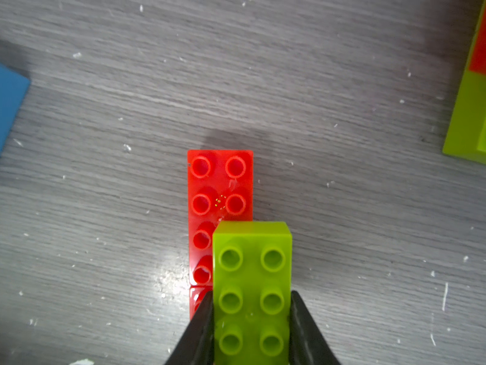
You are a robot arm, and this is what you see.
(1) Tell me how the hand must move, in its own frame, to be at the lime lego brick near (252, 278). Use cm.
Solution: 0.1 left / 2.3 up / 0.8 back
